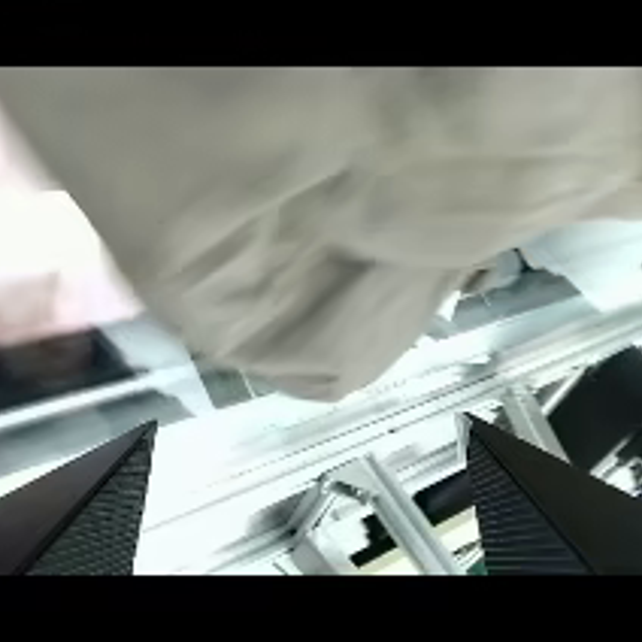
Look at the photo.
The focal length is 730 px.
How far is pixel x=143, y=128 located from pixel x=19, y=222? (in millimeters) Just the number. 54
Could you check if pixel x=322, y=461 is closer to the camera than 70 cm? yes
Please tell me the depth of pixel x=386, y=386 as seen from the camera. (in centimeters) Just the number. 50.6
